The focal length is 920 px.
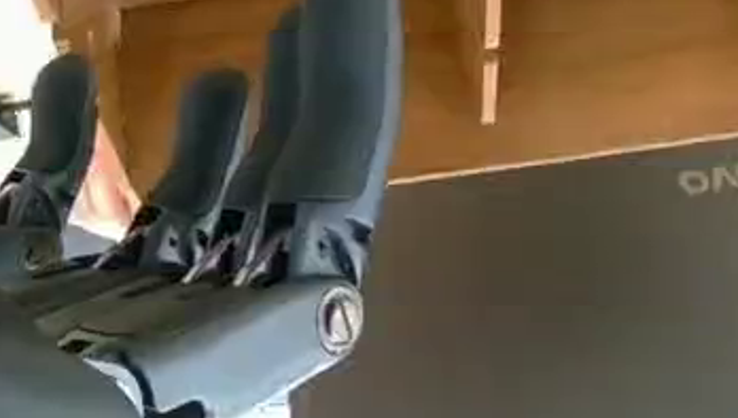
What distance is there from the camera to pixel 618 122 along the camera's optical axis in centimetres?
25.5

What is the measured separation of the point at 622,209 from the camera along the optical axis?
13.48 inches

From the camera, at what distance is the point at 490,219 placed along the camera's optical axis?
343 mm

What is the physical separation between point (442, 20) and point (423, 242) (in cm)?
10.3

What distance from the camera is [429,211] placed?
346 mm

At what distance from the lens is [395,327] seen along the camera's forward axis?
0.32 metres

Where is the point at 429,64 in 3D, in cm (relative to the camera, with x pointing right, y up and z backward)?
(1.6, 4.1, -25.7)

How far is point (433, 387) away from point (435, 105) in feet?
0.34

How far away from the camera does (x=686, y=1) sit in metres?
0.27

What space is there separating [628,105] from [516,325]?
0.316 feet

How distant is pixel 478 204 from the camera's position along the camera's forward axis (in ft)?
1.14

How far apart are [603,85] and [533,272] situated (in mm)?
93

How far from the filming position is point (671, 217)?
340 mm

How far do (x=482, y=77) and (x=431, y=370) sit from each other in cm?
11.7

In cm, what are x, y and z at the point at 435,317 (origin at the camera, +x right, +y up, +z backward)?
(2.2, -3.6, -32.5)

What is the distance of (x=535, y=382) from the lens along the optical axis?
12.28 inches

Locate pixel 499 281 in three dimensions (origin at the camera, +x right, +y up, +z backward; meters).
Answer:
(0.044, -0.024, -0.331)

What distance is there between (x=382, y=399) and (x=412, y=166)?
0.10 metres
